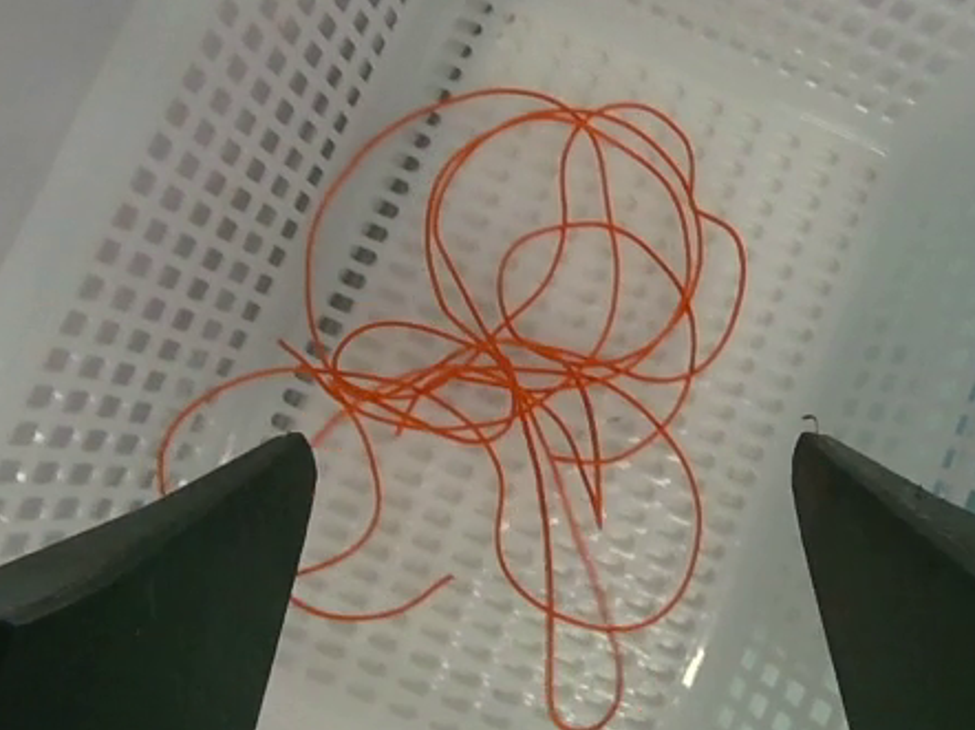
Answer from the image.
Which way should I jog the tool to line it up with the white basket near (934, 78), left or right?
right

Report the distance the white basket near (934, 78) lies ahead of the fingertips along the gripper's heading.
about 17.7 cm

